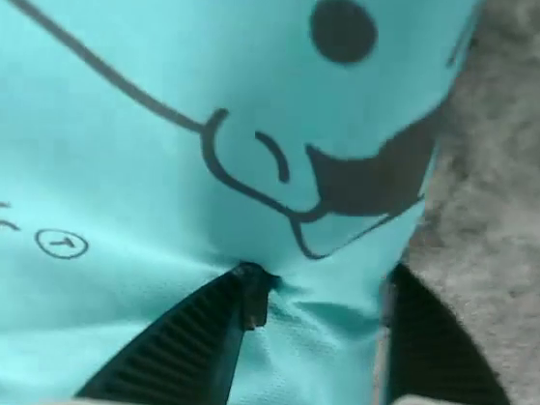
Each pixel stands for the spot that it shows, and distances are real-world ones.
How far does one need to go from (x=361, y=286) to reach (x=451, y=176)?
39 millimetres

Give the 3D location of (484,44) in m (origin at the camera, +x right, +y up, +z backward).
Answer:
(0.038, 0.028, -0.076)

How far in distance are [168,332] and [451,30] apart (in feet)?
0.27

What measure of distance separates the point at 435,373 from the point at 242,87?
6.7 cm

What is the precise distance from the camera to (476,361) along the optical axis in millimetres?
86

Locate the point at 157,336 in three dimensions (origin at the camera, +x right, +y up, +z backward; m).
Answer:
(-0.024, -0.029, -0.096)

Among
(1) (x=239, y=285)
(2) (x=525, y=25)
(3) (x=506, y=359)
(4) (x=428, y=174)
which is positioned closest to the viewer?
(2) (x=525, y=25)

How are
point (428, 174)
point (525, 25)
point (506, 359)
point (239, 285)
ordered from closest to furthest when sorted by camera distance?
point (525, 25), point (428, 174), point (239, 285), point (506, 359)

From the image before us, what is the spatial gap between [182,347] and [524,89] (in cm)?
8.6

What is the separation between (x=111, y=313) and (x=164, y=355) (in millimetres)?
52

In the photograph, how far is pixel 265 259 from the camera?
11.5 centimetres

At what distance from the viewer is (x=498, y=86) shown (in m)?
0.08

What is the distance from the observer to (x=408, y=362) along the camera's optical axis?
87mm

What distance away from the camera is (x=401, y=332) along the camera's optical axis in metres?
0.10

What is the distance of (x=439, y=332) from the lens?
0.09m

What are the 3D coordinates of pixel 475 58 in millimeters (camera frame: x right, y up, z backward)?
(37, 26, -77)

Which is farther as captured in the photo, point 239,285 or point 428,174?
point 239,285

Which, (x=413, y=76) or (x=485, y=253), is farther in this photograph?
(x=485, y=253)

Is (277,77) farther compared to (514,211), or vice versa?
(514,211)

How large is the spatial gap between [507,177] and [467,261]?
29 mm

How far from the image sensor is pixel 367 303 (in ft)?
0.40

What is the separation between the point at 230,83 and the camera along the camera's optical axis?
0.08 meters

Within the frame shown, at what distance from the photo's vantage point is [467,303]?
12.8 cm
